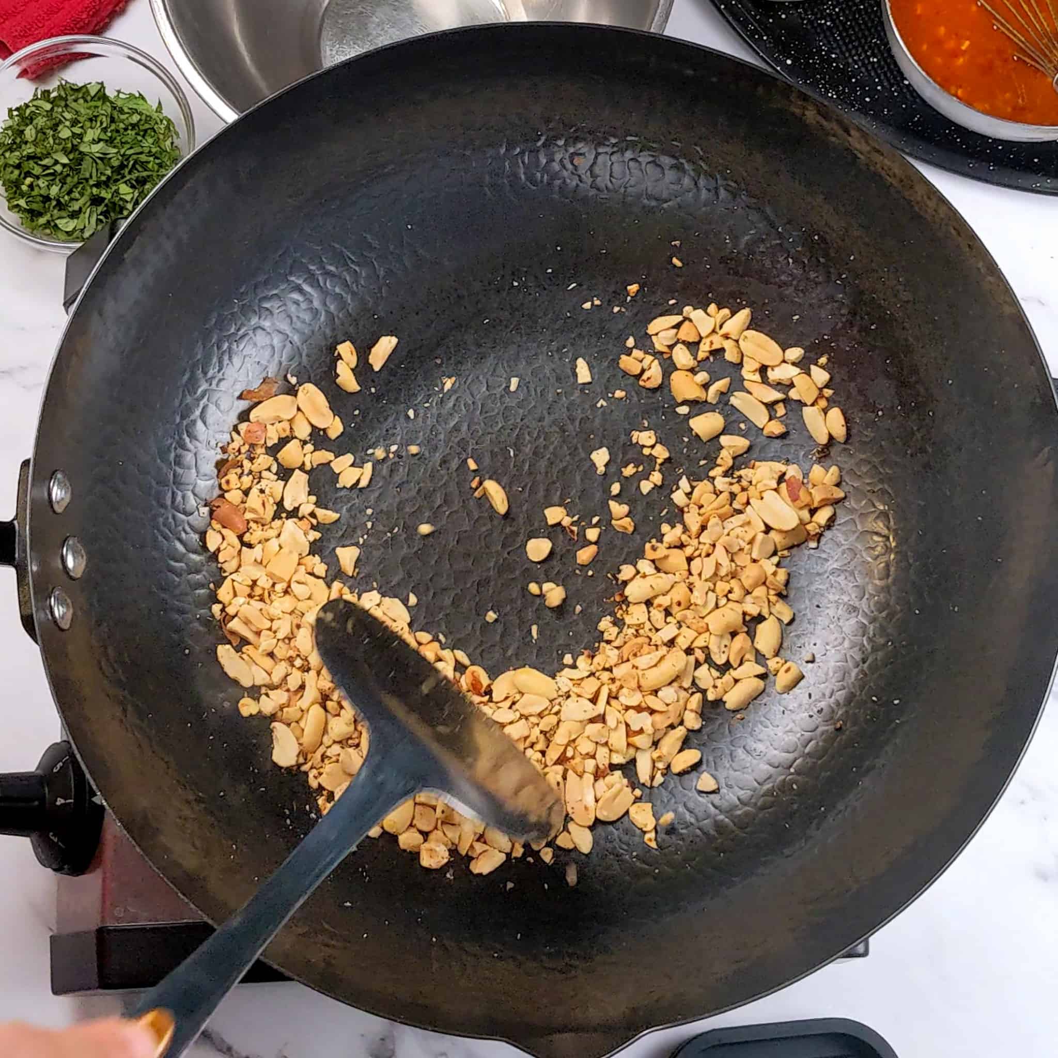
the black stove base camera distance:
63cm
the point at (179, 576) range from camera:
68cm
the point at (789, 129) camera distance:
68cm
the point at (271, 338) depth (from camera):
71cm
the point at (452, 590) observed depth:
70cm
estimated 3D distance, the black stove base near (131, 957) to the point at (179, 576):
16cm
